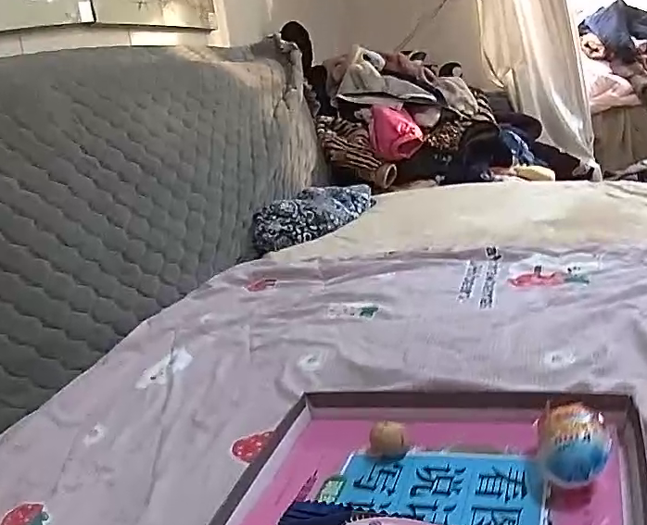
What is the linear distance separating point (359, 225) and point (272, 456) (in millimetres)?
984

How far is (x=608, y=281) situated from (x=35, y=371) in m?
0.853

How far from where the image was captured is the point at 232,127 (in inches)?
57.39

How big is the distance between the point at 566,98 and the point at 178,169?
181.9 centimetres

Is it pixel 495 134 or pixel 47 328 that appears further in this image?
pixel 495 134

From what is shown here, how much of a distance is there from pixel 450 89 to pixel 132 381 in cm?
175.3

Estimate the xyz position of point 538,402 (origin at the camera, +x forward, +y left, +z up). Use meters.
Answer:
(0.449, -0.182, -0.114)

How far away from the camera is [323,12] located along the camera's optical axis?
2.687 meters

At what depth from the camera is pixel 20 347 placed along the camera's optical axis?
785mm

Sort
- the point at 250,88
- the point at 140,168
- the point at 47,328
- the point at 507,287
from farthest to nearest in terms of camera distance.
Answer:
the point at 250,88 → the point at 140,168 → the point at 47,328 → the point at 507,287

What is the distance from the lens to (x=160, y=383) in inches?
27.13

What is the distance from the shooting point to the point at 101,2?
134.3 centimetres

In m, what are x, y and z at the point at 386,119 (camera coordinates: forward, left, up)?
(1.874, -0.198, 0.488)

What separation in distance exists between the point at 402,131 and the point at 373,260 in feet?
3.155

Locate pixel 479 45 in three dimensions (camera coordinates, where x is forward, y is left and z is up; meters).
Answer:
(2.474, -0.673, 1.055)

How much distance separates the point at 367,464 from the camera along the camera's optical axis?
17.77 inches

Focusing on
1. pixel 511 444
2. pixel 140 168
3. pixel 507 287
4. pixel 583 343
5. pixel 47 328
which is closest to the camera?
pixel 511 444

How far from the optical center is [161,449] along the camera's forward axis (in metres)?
0.541

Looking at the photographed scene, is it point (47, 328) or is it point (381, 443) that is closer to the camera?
point (381, 443)

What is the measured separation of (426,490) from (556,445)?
0.351 ft

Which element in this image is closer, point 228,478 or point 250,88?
point 228,478

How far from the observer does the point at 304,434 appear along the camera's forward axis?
1.681ft

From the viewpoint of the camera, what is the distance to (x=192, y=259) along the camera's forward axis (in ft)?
3.956
